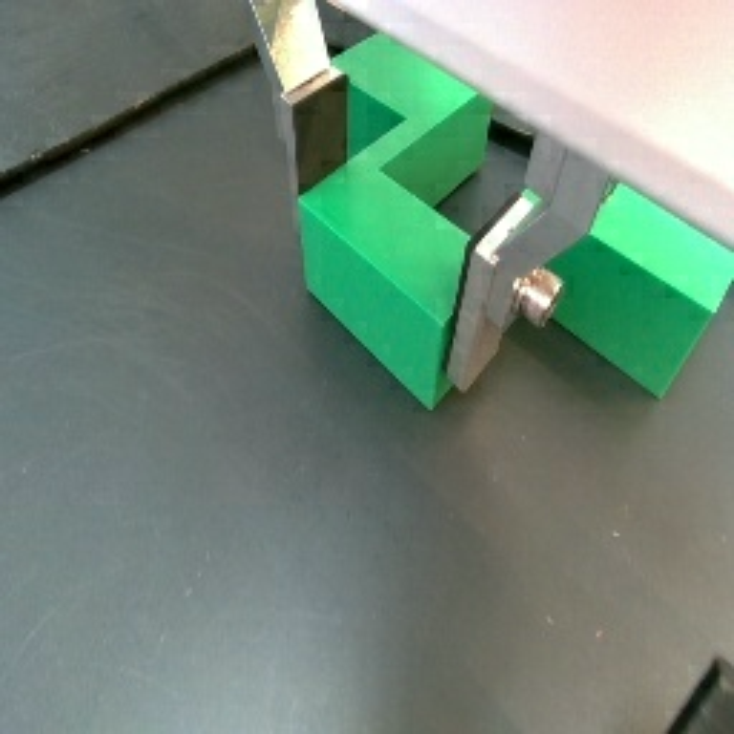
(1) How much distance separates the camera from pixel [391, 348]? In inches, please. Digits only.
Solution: 5.8
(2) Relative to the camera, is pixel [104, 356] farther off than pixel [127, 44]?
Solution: No.
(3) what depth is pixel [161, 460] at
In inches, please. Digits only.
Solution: 5.3
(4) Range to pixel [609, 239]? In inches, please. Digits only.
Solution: 5.9
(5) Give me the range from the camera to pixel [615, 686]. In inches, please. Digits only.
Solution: 4.0
